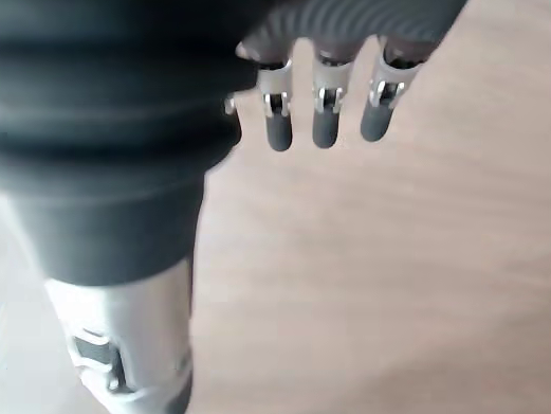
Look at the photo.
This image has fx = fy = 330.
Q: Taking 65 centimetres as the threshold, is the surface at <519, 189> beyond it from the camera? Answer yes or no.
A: No.
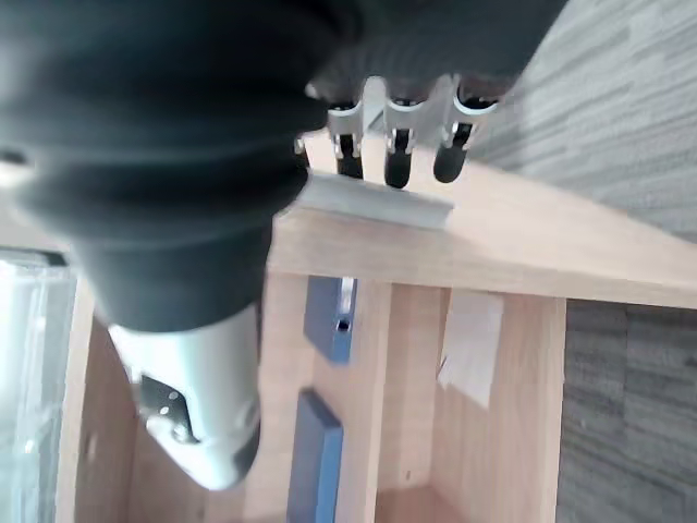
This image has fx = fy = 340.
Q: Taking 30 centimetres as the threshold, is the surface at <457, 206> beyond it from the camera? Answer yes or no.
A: No.
